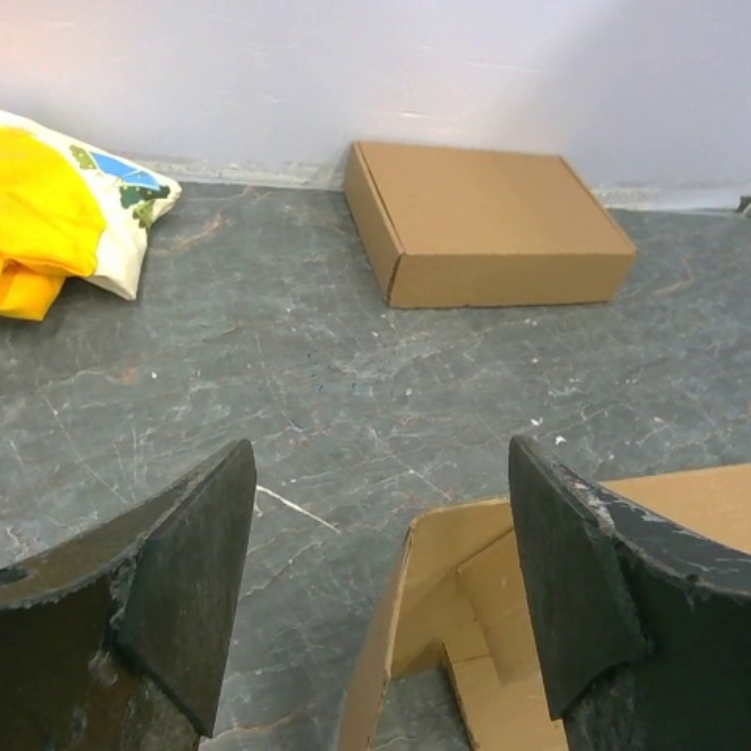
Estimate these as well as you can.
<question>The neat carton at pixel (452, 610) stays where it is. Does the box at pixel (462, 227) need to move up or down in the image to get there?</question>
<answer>Down.</answer>
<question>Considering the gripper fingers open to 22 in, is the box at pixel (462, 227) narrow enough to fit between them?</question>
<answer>Yes.</answer>
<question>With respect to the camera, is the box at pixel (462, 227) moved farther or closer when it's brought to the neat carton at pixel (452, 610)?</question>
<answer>Closer.</answer>
